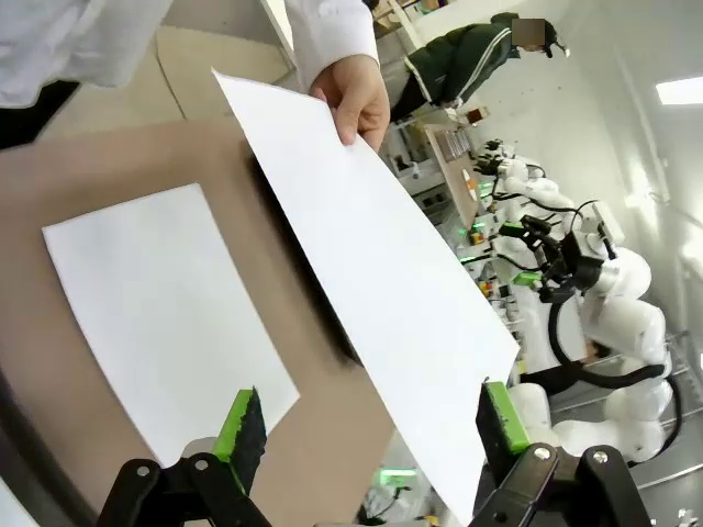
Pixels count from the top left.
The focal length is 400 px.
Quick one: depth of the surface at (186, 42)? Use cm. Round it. Maybe 172 cm.
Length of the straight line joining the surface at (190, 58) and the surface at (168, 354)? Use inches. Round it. Just about 78 in.
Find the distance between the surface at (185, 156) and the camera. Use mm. 438 mm, roughly.
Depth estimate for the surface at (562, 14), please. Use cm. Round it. Roughly 330 cm from the viewpoint.
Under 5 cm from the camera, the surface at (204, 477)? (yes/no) No
